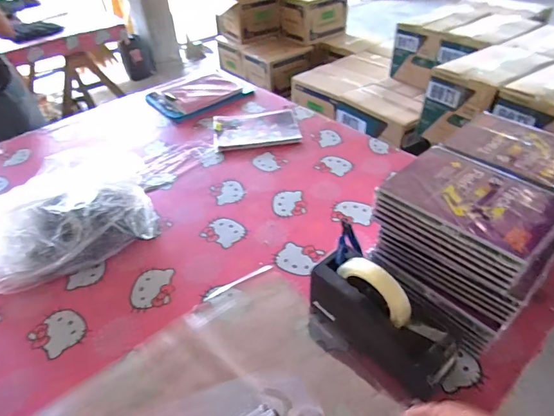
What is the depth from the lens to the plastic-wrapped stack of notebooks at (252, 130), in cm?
102.3
